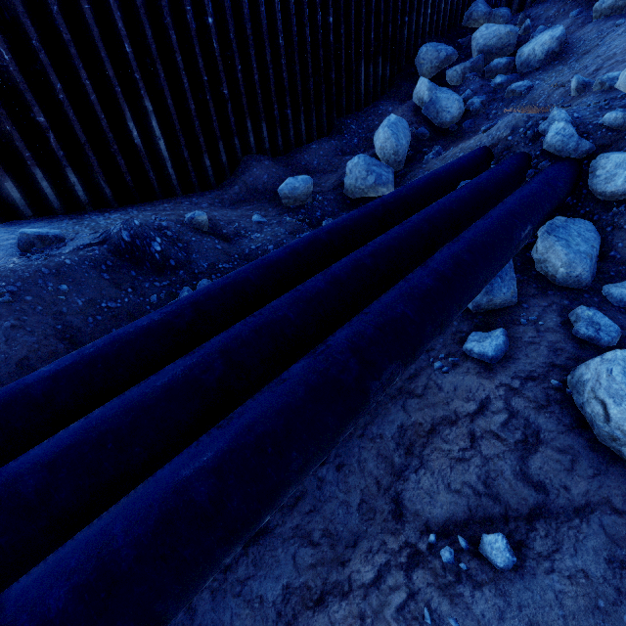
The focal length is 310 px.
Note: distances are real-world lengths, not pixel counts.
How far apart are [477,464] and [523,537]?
62 cm

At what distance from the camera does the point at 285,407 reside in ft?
6.89

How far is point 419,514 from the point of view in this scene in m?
3.06

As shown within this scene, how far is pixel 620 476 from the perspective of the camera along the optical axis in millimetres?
2779

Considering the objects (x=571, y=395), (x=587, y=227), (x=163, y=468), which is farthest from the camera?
(x=587, y=227)

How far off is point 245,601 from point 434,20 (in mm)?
17685

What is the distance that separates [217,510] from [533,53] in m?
14.7

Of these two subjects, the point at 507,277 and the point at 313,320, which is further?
the point at 507,277

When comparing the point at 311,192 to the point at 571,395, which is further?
the point at 311,192

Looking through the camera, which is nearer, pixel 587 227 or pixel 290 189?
pixel 587 227

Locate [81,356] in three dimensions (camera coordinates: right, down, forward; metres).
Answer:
(-1.98, 0.37, 2.68)

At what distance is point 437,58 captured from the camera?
11.3 meters

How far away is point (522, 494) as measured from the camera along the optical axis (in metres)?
2.87

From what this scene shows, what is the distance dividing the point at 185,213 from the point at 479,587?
7227 mm

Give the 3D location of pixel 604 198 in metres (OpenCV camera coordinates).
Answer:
(4.92, -1.94, 5.28)

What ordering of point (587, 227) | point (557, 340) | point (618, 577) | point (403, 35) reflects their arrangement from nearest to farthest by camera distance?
1. point (618, 577)
2. point (557, 340)
3. point (587, 227)
4. point (403, 35)

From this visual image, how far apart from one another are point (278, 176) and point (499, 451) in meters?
8.06

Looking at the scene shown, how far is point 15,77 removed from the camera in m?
5.33

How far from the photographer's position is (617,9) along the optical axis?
9523mm

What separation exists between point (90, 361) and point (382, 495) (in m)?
3.09

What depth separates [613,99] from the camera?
6.41 meters

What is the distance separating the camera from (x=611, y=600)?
2.28m

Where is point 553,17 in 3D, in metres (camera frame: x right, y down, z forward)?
(8.81, -10.86, 11.48)
